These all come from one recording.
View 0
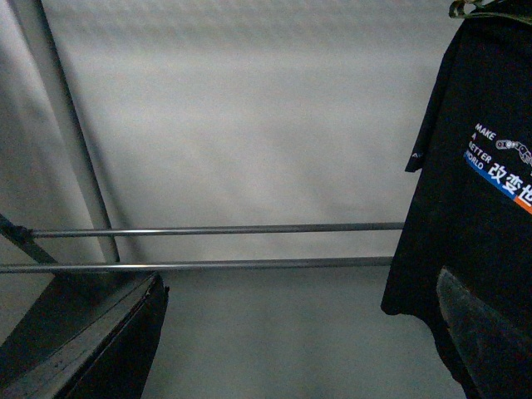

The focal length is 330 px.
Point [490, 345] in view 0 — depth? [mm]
79
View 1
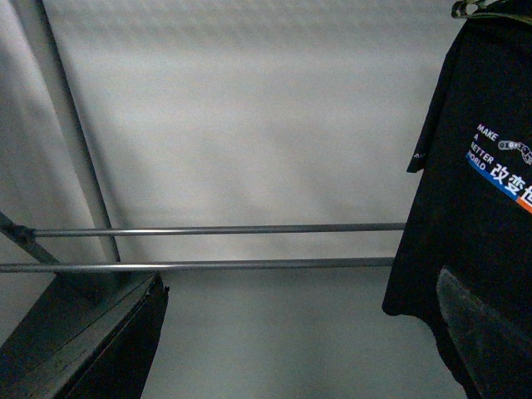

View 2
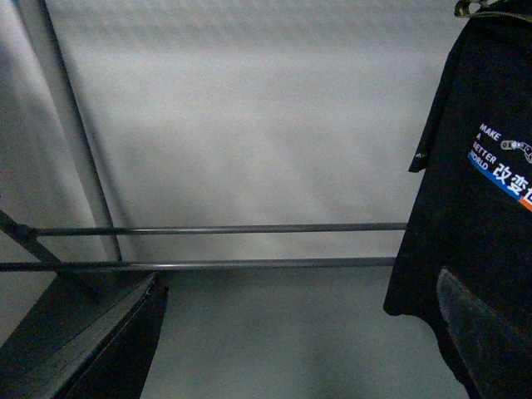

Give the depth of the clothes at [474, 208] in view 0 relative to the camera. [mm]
652
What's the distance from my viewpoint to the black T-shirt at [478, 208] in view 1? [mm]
642
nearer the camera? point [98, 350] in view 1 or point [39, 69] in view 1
point [98, 350] in view 1
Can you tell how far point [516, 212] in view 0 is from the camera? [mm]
558
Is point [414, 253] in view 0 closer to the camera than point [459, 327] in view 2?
no
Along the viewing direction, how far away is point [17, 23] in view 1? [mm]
1018
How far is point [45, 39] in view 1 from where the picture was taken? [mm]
1108
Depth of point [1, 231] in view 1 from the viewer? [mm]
1057
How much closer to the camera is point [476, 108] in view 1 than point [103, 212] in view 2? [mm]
816
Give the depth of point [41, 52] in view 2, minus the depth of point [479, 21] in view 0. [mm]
536
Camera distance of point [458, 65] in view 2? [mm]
614
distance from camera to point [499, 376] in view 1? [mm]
77
